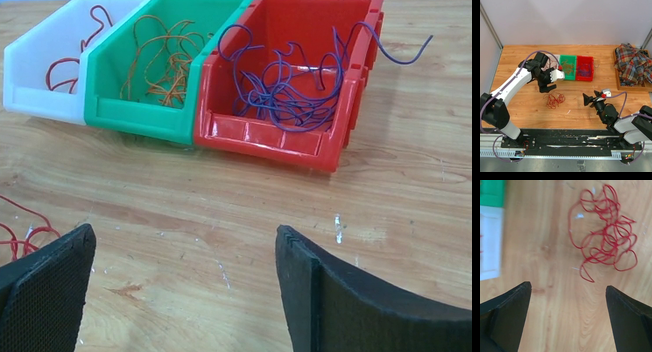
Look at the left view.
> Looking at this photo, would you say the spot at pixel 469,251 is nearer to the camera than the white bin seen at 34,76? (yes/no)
yes
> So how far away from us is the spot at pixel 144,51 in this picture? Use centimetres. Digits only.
40.9
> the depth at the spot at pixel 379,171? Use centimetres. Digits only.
31.5
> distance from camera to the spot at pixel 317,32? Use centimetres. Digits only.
38.9
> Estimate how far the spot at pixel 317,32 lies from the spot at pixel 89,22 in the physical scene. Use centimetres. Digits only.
28.6
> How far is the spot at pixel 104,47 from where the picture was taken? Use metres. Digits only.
0.357
